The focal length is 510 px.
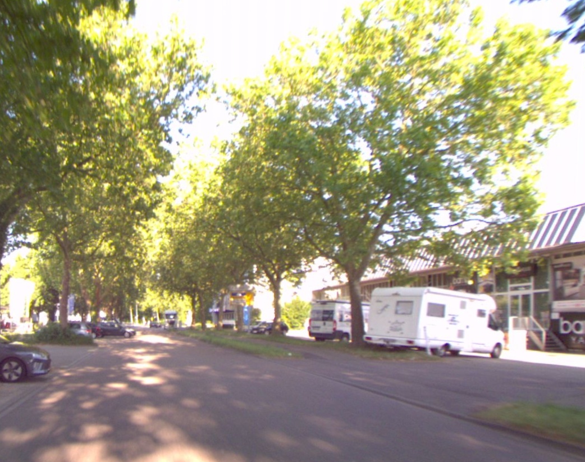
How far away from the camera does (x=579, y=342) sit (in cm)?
3378

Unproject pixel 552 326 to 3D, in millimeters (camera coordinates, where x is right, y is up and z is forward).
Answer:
(14351, -6016, 35709)

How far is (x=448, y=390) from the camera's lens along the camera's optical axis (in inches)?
477

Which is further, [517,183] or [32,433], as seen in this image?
[517,183]

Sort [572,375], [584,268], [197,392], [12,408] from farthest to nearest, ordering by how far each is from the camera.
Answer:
1. [584,268]
2. [572,375]
3. [197,392]
4. [12,408]

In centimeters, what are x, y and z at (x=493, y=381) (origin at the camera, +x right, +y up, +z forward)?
(455, -373, 1397)

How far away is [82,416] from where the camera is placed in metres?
7.72

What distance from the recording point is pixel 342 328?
3161 centimetres

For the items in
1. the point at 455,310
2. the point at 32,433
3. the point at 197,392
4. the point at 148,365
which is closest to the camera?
the point at 32,433

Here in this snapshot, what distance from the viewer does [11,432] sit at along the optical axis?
634 cm

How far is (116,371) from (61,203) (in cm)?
613

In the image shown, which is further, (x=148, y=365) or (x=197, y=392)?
(x=148, y=365)

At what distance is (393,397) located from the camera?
437 inches

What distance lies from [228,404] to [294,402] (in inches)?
56.8

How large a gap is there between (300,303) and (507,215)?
46.8m

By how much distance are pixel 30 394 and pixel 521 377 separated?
40.7ft

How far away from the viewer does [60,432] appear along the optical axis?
6.52m

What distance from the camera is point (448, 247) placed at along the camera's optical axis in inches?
1110

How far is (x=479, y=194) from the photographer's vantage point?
946 inches

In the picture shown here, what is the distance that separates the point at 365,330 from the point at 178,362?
972 cm

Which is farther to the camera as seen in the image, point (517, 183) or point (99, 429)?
point (517, 183)

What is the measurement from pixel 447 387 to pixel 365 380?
197cm

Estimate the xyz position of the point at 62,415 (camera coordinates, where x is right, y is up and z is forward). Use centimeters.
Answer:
(-395, -313, 785)
